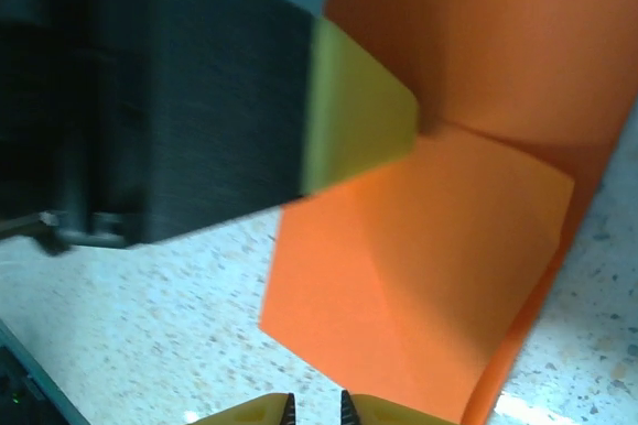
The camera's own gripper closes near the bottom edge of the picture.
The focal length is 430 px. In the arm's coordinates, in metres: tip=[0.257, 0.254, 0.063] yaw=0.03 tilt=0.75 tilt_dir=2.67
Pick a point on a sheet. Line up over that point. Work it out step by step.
Sheet: pixel (422, 261)
Spot straight below the gripper: (429, 346)
Offset right in the image ≈ -0.002 m
Offset up in the image ≈ 0.027 m
Image right, in the arm's axes = (cos(yaw), sin(yaw)) = (cos(0.03), sin(0.03)) = (1.000, 0.030)
Image up, in the arm's axes = (-sin(yaw), cos(yaw)) = (-0.030, 1.000)
Move = offset right * image right + offset up * image up = -0.002 * (1.000, 0.030) + 0.027 * (-0.030, 1.000) = (-0.003, 0.027) m
Target = tip + move = (0.257, 0.254) + (-0.003, 0.027) = (0.254, 0.281) m
Length of the move = sqrt((-0.003)^2 + 0.027^2) = 0.027 m
Lined up before the move (within 0.02 m)? 0.027 >= 0.02, so no
